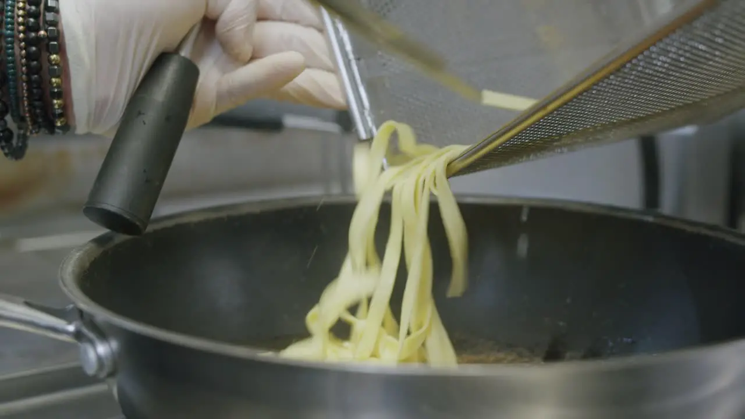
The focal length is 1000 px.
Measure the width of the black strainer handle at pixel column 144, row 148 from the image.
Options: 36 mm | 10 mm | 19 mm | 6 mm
36 mm
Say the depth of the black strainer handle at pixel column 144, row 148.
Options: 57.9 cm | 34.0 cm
57.9 cm
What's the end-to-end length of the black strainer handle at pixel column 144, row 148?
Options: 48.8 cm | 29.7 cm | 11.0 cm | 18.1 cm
11.0 cm
